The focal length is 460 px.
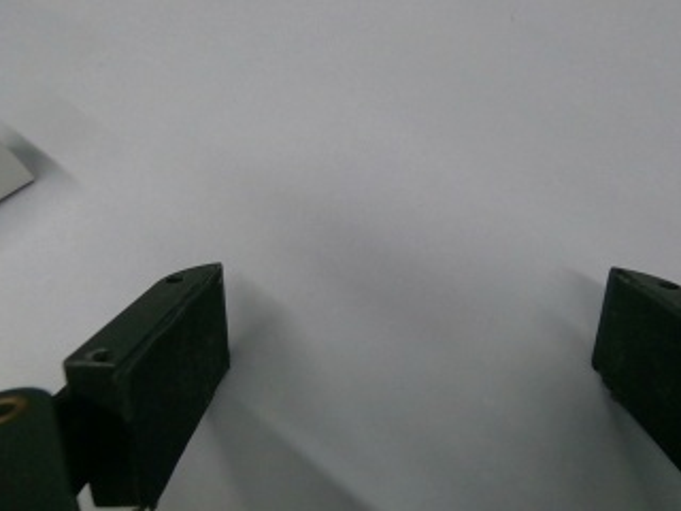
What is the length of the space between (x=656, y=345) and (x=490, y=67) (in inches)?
4.12

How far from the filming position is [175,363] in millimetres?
68

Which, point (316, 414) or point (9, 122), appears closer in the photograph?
point (316, 414)

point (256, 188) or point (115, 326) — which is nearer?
point (115, 326)

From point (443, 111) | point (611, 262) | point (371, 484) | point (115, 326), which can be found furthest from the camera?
point (443, 111)

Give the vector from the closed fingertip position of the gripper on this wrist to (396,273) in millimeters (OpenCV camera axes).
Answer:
(-1, -2, -2)

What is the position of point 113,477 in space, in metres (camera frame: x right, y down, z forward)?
(-0.028, 0.028, 0.059)

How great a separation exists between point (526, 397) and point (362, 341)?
3.6 centimetres

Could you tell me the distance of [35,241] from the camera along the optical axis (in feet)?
0.390

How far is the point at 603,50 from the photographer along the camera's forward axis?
0.479 ft

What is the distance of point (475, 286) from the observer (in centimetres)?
10.8

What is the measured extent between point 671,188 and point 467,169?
55mm

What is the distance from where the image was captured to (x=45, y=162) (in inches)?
5.17

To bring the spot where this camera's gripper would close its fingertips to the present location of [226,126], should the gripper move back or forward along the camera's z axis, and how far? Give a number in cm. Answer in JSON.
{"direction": "forward", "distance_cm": 2.4}

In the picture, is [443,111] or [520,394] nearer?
[520,394]

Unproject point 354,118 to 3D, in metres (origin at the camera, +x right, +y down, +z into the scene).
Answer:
(0.004, -0.040, 0.135)

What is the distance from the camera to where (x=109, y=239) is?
118 millimetres

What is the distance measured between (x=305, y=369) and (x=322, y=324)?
1.1 centimetres

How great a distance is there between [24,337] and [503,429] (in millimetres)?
106

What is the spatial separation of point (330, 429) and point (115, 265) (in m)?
0.065

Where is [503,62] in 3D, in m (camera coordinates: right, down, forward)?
(0.052, -0.062, 0.145)

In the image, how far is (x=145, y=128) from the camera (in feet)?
0.447

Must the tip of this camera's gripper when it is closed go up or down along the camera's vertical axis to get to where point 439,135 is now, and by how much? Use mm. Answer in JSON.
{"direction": "up", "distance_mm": 41}

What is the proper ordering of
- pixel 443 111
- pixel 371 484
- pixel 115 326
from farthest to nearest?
pixel 443 111, pixel 371 484, pixel 115 326

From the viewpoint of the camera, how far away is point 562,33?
151 millimetres

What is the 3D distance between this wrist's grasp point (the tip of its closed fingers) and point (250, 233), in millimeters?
40

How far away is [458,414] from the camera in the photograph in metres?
0.094
